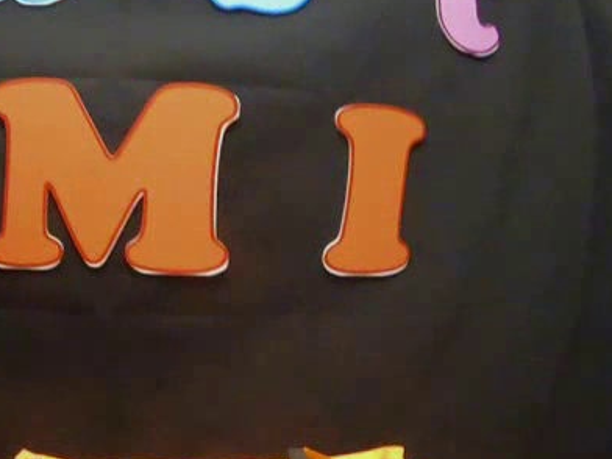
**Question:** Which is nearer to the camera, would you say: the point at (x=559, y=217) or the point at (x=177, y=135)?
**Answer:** The point at (x=177, y=135).

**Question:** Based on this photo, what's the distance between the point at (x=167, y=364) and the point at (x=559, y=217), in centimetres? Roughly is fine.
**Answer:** 92 centimeters.

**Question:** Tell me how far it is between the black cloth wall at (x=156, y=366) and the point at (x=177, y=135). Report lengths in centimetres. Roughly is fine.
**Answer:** 42 centimeters.

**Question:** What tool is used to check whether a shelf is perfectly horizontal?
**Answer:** A spirit level.

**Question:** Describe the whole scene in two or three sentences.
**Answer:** Large orange cutout letters, an M and an I, are on a dark, nearly black backdrop. Parts of blue and pink shapes show along the top edge. Some yellow pieces peek in at the bottom.

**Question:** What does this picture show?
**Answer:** It shows orange cutout letters M and I on a dark backdrop, with bits of other colourful shapes at the top and bottom edges.

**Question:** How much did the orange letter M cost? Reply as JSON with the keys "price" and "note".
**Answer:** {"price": null, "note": "The price can't be told from the photo."}

